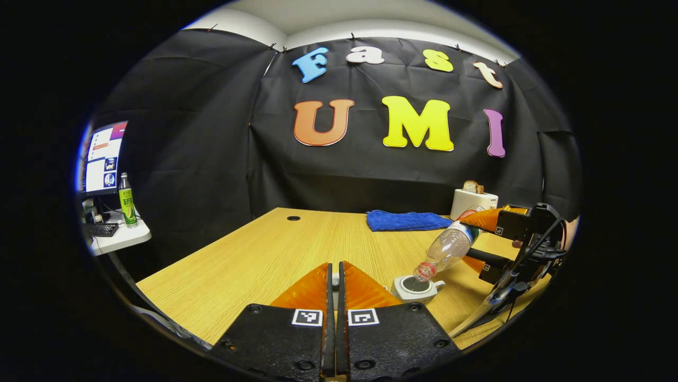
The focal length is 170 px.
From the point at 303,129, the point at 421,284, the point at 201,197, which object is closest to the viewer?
the point at 421,284

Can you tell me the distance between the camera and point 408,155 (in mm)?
680

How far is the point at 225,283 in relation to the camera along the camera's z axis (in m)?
0.196

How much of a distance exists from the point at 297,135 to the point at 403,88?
0.606 m

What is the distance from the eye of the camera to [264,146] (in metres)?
0.795

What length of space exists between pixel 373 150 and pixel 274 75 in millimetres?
827

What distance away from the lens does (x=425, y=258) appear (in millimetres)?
340

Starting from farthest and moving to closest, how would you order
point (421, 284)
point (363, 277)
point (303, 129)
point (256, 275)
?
point (303, 129) > point (256, 275) > point (421, 284) > point (363, 277)

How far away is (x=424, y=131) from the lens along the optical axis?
64.7 centimetres

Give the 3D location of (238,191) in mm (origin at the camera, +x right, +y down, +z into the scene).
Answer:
(-501, -21, 750)

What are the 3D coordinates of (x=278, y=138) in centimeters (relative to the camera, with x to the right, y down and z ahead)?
(-29.6, -32.6, 77.8)

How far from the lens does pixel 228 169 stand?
683mm

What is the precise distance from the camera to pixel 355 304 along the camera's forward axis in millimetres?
81

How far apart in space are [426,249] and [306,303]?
0.408m

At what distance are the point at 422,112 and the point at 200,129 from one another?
1010 millimetres

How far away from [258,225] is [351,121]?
2.094 feet

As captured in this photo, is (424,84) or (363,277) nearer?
(363,277)

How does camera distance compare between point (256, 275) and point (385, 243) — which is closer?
point (256, 275)

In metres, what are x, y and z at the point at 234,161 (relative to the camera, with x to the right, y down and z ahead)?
(-0.508, -0.190, 0.711)

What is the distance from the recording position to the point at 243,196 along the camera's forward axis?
0.780m

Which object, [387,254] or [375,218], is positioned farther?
[375,218]

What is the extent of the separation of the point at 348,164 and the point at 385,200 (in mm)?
242

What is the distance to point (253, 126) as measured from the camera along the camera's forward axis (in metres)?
0.772
